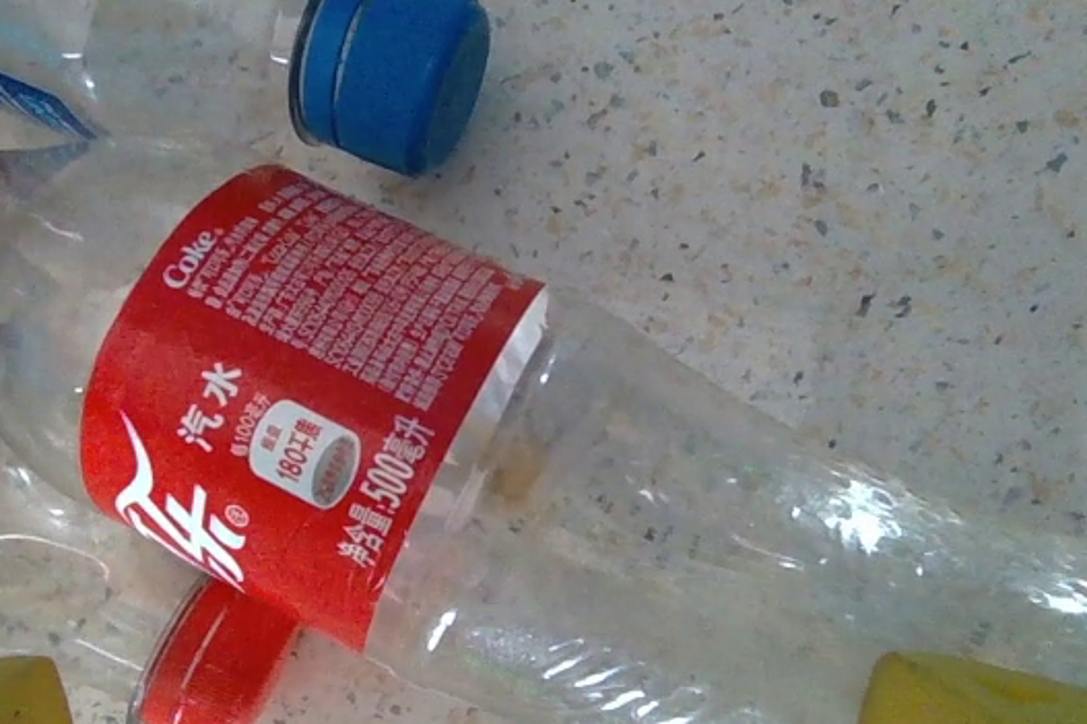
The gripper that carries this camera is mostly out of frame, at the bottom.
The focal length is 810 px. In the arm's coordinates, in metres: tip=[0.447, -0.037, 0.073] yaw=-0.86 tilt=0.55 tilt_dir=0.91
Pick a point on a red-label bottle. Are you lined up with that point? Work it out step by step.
Red-label bottle: at (306, 430)
Spot straight below the gripper: (503, 604)
Error right in the picture ~ -0.018 m
Error up in the picture ~ 0.031 m
Picture right, in the arm's axes = (cos(yaw), sin(yaw)) = (cos(-0.86), sin(-0.86)) = (0.652, -0.758)
Picture up, in the arm's axes = (-sin(yaw), cos(yaw)) = (0.758, 0.652)
Move = error right * picture right + error up * picture up = -0.018 * (0.652, -0.758) + 0.031 * (0.758, 0.652) = (0.012, 0.034) m
New position = tip + move = (0.447, -0.037) + (0.012, 0.034) = (0.459, -0.003) m
Distance to move = sqrt(0.012**2 + 0.034**2) = 0.036 m
Lined up (within 0.02 m)? 0.036 >= 0.02, so no
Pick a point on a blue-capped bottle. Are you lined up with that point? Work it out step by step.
Blue-capped bottle: at (392, 62)
Spot straight below the gripper: (503, 604)
Error right in the picture ~ -0.011 m
Error up in the picture ~ 0.086 m
Picture right, in the arm's axes = (cos(yaw), sin(yaw)) = (cos(-0.86), sin(-0.86)) = (0.652, -0.758)
Picture up, in the arm's axes = (-sin(yaw), cos(yaw)) = (0.758, 0.652)
Move = error right * picture right + error up * picture up = -0.011 * (0.652, -0.758) + 0.086 * (0.758, 0.652) = (0.058, 0.064) m
New position = tip + move = (0.447, -0.037) + (0.058, 0.064) = (0.505, 0.027) m
Distance to move = sqrt(0.058**2 + 0.064**2) = 0.086 m
Lined up (within 0.02 m)? 0.086 >= 0.02, so no
